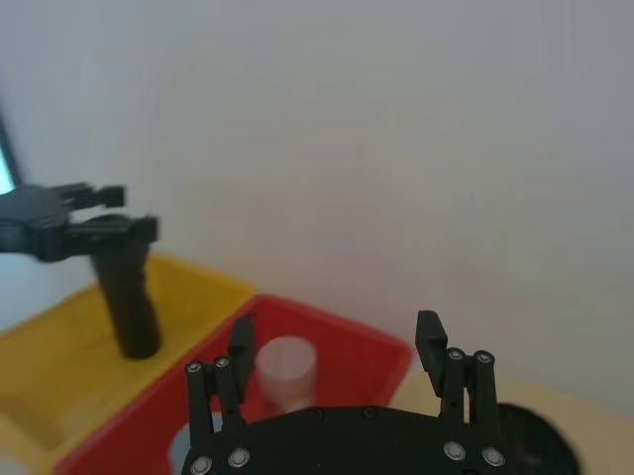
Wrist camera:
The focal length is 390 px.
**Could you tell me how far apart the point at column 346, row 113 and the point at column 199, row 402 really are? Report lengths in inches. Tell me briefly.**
~12.6 in

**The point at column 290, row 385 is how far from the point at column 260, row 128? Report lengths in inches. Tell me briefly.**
I'd say 11.0 in.

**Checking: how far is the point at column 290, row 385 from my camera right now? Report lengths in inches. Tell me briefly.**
Maybe 12.3 in.

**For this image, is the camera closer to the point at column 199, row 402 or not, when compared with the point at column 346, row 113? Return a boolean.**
True

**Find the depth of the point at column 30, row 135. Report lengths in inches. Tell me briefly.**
I'd say 26.7 in.

